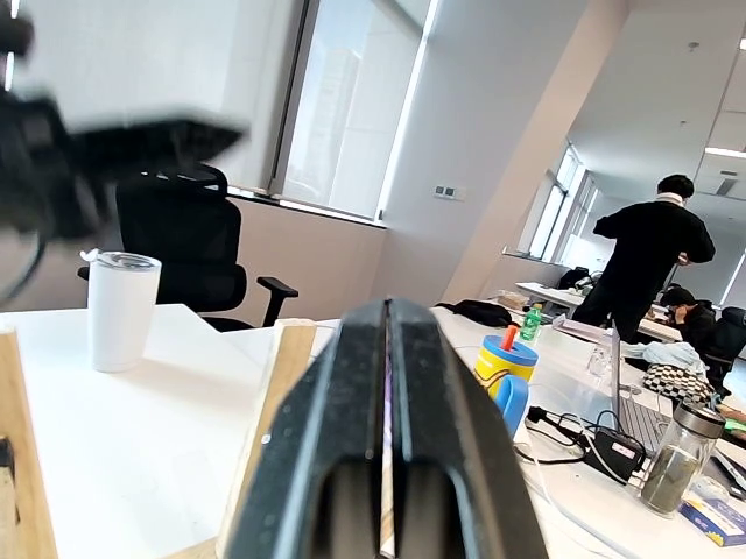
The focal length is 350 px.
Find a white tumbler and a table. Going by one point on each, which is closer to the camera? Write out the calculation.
White tumbler: at (120, 309), depth ≈ 51.0 cm
Table: at (152, 431), depth ≈ 45.1 cm
Depths: 45.1 < 51.0
Answer: table
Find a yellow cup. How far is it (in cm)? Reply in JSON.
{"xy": [500, 370], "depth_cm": 50.8}
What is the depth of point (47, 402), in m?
0.447
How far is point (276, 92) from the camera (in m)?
1.821
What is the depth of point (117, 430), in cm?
43.8
